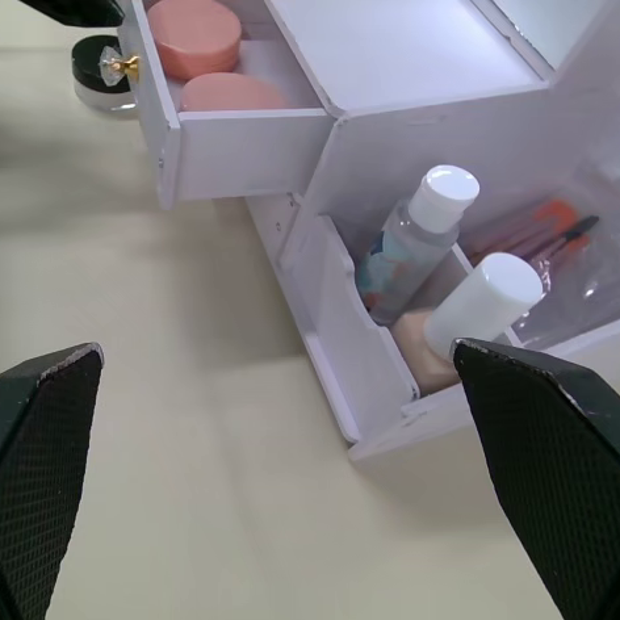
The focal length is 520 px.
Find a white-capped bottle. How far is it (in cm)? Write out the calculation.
Pixel: (420, 233)
Opposite edges: (386, 220), (440, 260)
Size in pixels = √((440 - 386)² + (260 - 220)²) = 67 px
Physical size ≈ 3.1 cm
Distance from the camera = focal length · physical size / size in pixels = 520 · 3.1 / 67 = 24.1 cm
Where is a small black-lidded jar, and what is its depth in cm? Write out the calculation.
Pixel: (108, 99)
Opposite edges: (88, 37), (110, 115)
Size in pixels = √((110 - 88)² + (115 - 37)²) = 81 px
Physical size ≈ 5.8 cm
Distance from the camera = focal length · physical size / size in pixels = 520 · 5.8 / 81 = 37.2 cm
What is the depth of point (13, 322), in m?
0.265
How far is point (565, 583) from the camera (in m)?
0.070
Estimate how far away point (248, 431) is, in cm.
25.8
